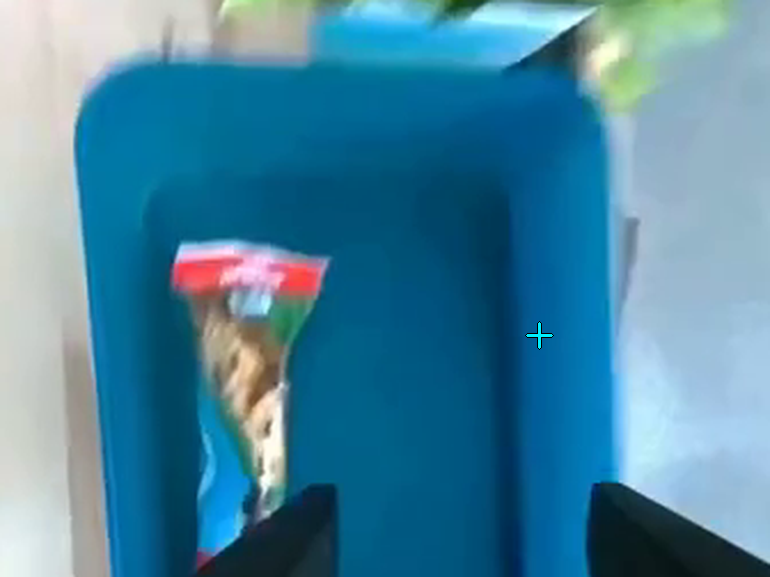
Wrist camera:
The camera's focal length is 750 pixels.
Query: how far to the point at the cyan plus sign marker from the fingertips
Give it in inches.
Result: ~5.2 in.
